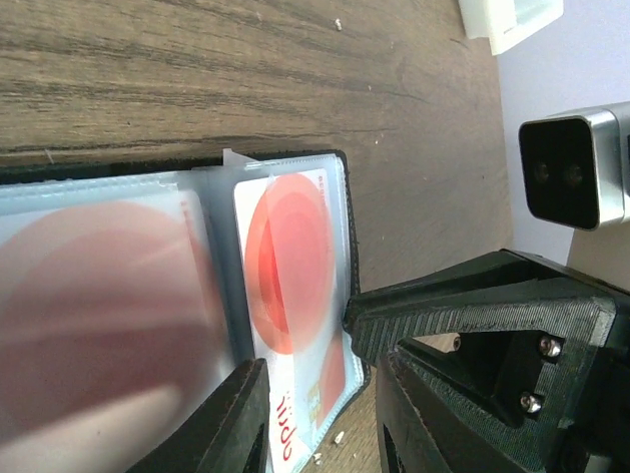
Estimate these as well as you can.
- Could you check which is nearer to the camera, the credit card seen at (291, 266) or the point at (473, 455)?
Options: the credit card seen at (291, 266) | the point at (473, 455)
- the point at (473, 455)
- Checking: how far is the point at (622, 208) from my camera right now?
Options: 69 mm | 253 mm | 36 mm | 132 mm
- 132 mm
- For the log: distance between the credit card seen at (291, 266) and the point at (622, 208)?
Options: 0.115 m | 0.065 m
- 0.115 m
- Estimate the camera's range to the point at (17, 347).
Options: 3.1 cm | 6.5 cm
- 6.5 cm
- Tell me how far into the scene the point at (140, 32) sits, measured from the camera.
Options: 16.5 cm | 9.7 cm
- 9.7 cm
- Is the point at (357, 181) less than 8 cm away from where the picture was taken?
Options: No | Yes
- No
